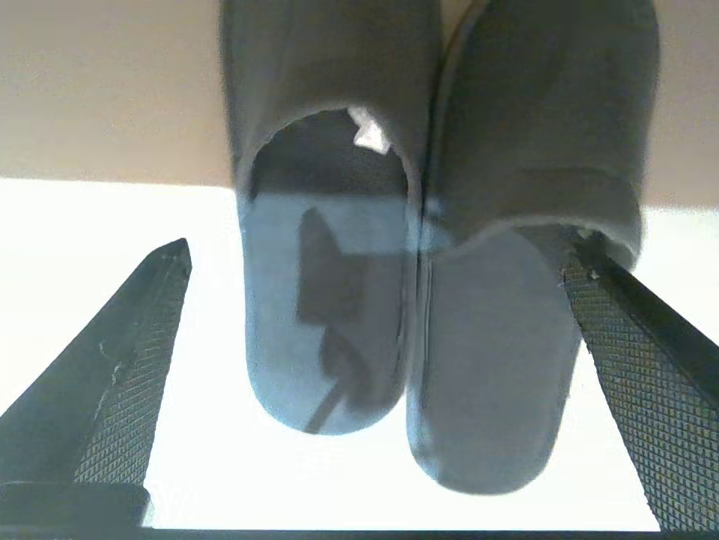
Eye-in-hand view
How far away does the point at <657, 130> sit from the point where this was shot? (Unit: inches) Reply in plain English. In this image, the depth of the point at <657, 130> is roughly 10.0 inches.
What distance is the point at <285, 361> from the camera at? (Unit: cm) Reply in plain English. Along the camera's viewing axis, the point at <285, 361> is 21.2 centimeters out.
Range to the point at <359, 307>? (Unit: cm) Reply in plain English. The camera sees the point at <359, 307> at a depth of 21.1 centimeters.
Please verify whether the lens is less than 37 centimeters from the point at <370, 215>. yes
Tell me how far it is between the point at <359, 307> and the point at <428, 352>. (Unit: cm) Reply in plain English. The Euclidean distance from the point at <359, 307> to the point at <428, 352> measures 3.8 centimeters.
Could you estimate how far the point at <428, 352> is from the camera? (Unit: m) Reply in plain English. Relative to the camera, the point at <428, 352> sits at a depth of 0.219 meters.
